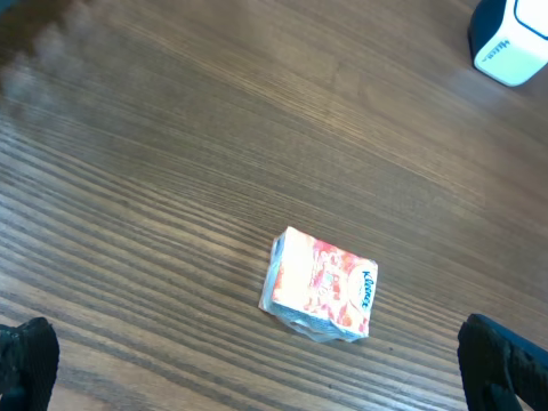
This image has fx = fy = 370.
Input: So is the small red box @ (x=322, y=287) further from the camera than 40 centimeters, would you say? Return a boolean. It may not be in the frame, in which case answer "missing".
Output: False
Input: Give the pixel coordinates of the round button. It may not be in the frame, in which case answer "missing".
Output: missing
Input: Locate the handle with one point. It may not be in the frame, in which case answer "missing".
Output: missing
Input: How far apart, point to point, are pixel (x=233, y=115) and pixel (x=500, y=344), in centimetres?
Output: 26.4 centimeters.
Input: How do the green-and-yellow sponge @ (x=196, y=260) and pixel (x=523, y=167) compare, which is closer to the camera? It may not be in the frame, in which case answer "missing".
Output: missing
